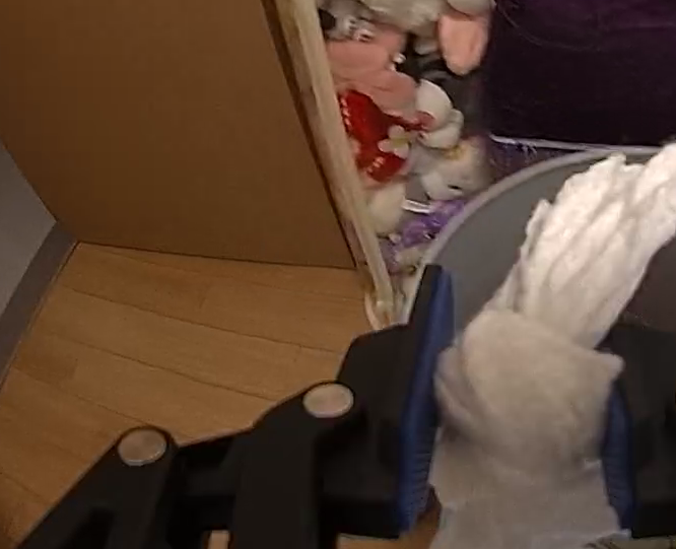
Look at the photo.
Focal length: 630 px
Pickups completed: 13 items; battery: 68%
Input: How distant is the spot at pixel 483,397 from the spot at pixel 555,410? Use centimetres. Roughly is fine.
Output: Straight line: 1 cm.
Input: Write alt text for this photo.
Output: A black and blue gripper holds a crumpled white tissue or cloth by a round gray bin, with plush toys behind.
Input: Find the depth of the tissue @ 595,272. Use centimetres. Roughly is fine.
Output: It's 9 cm away.
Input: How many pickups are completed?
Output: 13 items
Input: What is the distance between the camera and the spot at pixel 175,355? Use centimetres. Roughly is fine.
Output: 129 cm or so.
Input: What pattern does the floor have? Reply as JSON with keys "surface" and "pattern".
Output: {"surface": "floor", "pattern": "wood planks"}
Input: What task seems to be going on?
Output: The gripper seems to be dropping a crumpled white tissue or cloth into a gray bin, or lifting it out.
